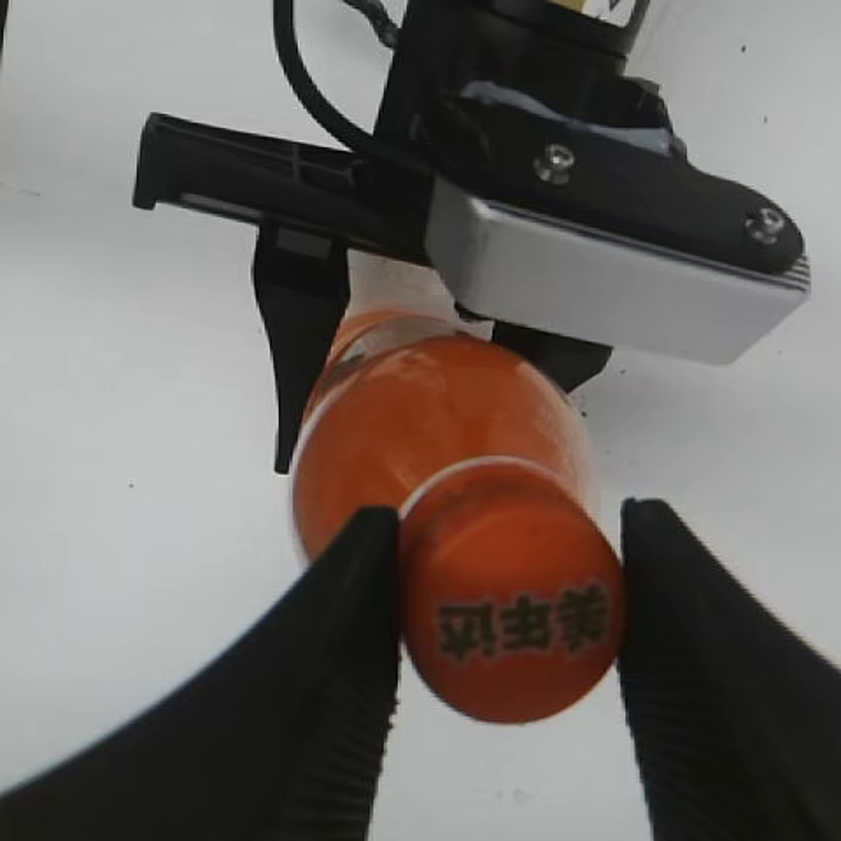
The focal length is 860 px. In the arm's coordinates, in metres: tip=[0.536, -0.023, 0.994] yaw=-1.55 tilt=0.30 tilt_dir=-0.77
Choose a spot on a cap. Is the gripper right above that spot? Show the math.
Cap: at (508, 622)
Going straight down, the gripper lands at: (513, 569)
Gap right in the picture ≈ -0.001 m
Gap up in the picture ≈ -0.006 m
Picture right, in the arm's axes = (cos(yaw), sin(yaw)) = (cos(-1.55), sin(-1.55)) = (0.021, -1.000)
Picture up, in the arm's axes = (-sin(yaw), cos(yaw)) = (1.000, 0.021)
Move = gap right × picture right + gap up × picture up = -0.001 × (0.021, -1.000) + (-0.006) × (1.000, 0.021) = (-0.006, 0.001) m
Goal = tip + move = (0.536, -0.023) + (-0.006, 0.001) = (0.530, -0.022) m
Length of the move = √((-0.006)² + 0.001²) = 0.006 m
Lined up (within 0.02 m)? 0.006 < 0.02, so yes
